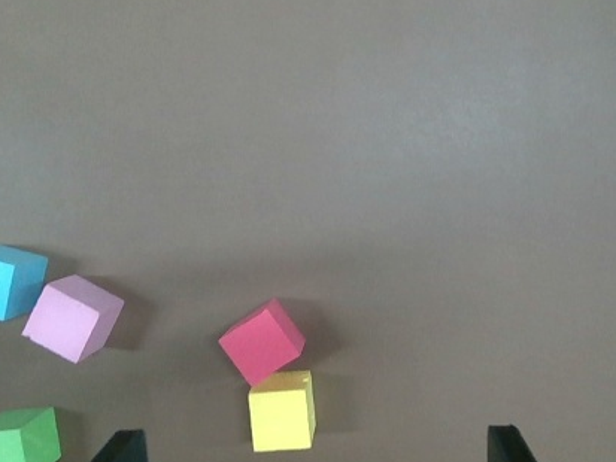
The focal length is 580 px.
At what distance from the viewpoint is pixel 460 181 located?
1.988 ft

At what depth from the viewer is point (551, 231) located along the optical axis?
60.0 cm

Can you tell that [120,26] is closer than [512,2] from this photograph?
No

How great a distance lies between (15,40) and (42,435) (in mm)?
429

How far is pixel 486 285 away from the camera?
0.613 meters

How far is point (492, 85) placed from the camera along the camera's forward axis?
0.593m

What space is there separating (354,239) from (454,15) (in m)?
0.259

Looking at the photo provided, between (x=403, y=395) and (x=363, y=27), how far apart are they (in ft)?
1.317

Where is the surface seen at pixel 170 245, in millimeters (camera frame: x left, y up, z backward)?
(149, -15, -646)

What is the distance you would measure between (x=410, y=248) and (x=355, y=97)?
0.563ft

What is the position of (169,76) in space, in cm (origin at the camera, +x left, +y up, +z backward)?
(14.7, 16.5, -62.9)

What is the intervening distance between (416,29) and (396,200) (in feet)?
0.597

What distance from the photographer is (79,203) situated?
0.653 metres

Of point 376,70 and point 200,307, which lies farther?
point 200,307

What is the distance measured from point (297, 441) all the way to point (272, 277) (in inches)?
6.78

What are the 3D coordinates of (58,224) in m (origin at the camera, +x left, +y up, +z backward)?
(0.272, 0.008, -0.657)

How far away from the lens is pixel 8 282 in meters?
0.604

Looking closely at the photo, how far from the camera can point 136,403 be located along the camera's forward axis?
0.667 meters

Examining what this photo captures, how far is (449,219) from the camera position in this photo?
0.611 meters

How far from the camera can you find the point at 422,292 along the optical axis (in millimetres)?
621

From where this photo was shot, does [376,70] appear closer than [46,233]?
Yes
